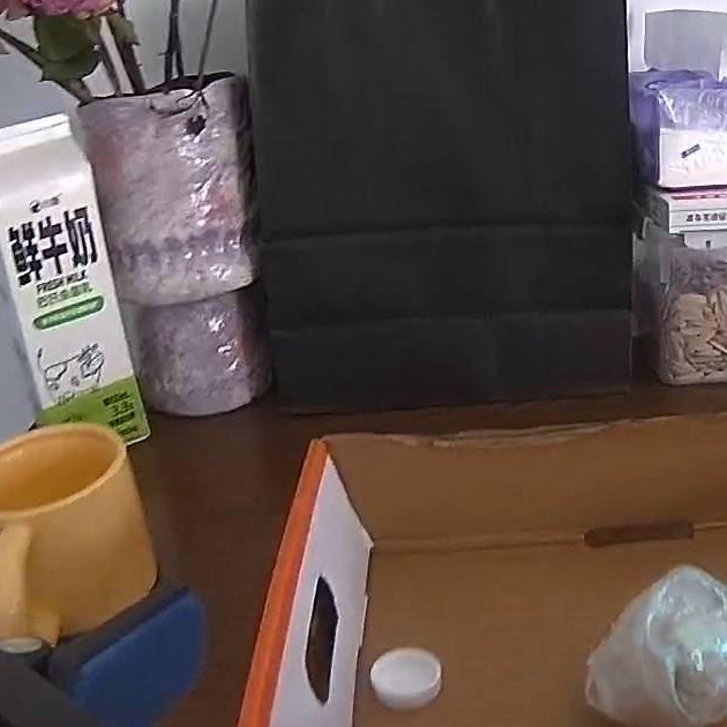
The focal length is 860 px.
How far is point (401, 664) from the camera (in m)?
0.36
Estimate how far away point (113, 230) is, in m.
0.55
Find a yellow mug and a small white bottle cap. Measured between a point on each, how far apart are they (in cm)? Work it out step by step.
Yellow mug: pixel (90, 518), depth ≈ 37.6 cm
Small white bottle cap: pixel (404, 675), depth ≈ 35.0 cm
Offset across the image ≈ 16.4 cm
Depth offset = 37.6 − 35.0 = 2.6 cm
Total distance = √(offset across the image² + depth offset²) = √(16.4² + 2.6²) = 16.6 cm
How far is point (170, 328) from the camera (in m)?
0.59
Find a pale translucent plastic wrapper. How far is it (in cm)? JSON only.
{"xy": [673, 665], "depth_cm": 29.2}
